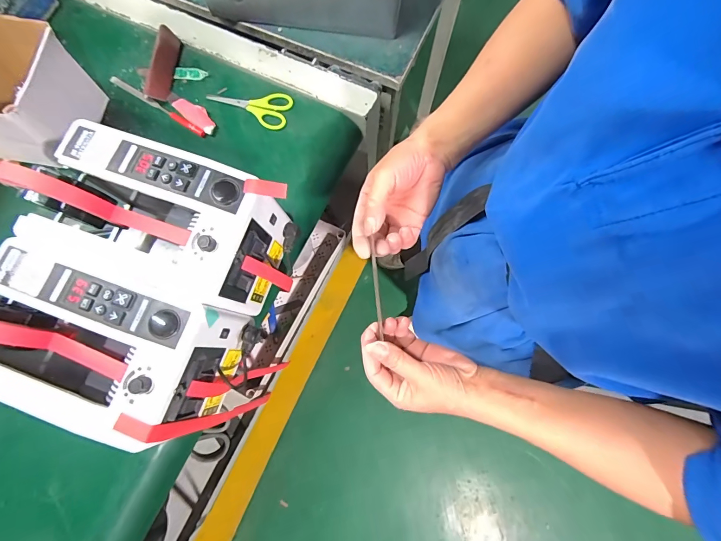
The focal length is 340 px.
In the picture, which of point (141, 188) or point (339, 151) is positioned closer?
point (141, 188)

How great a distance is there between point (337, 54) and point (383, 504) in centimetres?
130.3

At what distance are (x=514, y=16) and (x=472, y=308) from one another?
10.72 inches

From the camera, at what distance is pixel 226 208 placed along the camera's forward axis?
12.87 inches

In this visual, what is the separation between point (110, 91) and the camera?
52.4cm

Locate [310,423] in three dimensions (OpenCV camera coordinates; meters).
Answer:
(-0.173, 0.524, 1.171)

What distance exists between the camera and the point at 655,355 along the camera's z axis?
0.576 feet

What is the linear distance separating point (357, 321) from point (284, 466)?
0.53m

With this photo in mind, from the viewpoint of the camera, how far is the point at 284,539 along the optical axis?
1082mm

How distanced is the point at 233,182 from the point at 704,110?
1.077 ft

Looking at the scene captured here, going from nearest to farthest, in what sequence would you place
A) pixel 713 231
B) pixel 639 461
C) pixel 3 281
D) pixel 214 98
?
pixel 713 231 < pixel 639 461 < pixel 3 281 < pixel 214 98

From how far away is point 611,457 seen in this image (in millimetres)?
256

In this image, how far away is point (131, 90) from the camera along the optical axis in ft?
1.70

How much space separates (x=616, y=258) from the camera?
17.2cm

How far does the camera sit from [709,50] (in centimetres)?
13.7

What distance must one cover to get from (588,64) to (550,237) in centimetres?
9.2

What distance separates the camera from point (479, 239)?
34.4 cm

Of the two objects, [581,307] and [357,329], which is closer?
[581,307]

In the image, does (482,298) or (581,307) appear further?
(482,298)

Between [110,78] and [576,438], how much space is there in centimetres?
74.9

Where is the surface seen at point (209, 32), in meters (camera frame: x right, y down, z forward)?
(-0.236, -0.373, 0.534)

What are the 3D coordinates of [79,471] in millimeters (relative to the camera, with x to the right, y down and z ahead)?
(-336, 240, 408)

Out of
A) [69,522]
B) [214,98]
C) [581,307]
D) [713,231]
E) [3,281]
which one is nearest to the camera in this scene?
[713,231]
